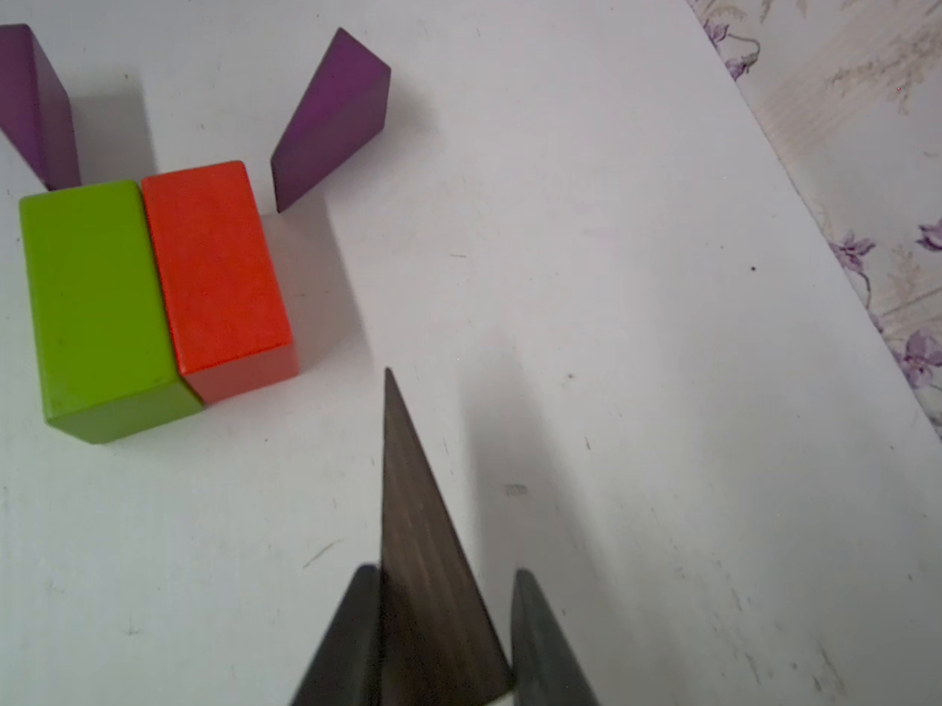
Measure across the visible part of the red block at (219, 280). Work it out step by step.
Actual size ≈ 2.9 cm
Edges: (163, 293), (272, 269)
Apparent size = √((272 − 163)² + (293 − 269)²) = 112 px
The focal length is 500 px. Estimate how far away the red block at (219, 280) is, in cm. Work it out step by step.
Depth = focal length × actual size / apparent size = 500 × 2.9 / 112 = 12.9 cm
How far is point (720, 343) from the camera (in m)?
0.204
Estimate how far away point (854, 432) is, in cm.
20.2
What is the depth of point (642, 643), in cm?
15.3
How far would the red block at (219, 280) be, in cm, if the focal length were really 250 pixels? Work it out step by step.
Depth = focal length × actual size / apparent size = 250 × 2.9 / 112 = 6.5 cm
